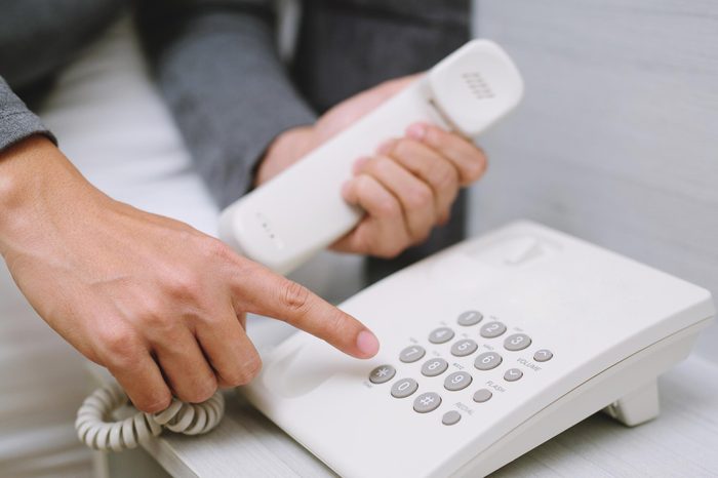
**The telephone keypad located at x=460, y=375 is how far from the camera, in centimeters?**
56.8 centimeters

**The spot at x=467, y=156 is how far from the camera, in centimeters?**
68.9 centimeters

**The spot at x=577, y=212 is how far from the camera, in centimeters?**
73.6 centimeters

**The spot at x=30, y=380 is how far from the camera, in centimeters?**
66.0 centimeters

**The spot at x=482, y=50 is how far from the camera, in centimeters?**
67.5 centimeters

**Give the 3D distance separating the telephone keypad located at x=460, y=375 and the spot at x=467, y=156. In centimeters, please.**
16.8 centimeters

